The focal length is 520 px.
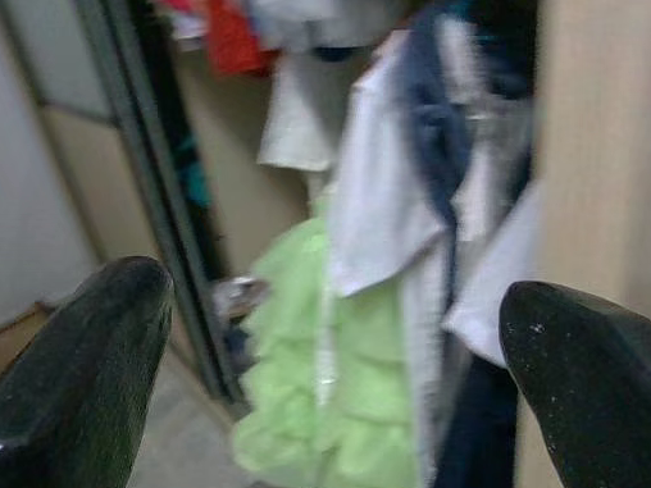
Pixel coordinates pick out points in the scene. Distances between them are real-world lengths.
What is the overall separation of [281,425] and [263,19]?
50.1 cm

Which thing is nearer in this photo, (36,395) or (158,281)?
(36,395)

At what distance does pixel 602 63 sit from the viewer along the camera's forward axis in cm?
21.1

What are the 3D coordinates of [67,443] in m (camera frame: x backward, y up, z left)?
(-0.059, -0.024, 0.030)

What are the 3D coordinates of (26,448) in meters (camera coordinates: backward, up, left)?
(-0.054, -0.022, 0.032)

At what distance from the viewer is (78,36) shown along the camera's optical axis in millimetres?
828

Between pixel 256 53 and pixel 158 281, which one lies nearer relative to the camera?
pixel 158 281

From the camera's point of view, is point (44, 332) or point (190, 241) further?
point (190, 241)

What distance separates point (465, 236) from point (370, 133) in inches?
4.59

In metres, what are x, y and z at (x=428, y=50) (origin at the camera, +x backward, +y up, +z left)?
(-0.388, 0.141, -0.075)

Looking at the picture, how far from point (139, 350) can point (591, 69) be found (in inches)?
8.24

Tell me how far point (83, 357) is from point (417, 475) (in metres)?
0.559

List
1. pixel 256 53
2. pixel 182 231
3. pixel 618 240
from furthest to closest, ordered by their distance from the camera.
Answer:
pixel 182 231 > pixel 256 53 > pixel 618 240

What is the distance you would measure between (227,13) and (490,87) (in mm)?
345

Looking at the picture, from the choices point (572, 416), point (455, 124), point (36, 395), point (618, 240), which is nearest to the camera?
point (36, 395)

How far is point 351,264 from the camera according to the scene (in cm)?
49.2

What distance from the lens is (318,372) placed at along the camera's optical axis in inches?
24.06

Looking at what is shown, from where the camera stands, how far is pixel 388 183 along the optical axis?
1.465 ft

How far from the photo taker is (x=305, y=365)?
2.078 feet

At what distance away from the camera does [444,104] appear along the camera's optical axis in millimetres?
386

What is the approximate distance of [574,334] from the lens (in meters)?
0.078

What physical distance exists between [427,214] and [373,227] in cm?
5.3

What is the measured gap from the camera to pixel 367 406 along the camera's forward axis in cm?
56.2
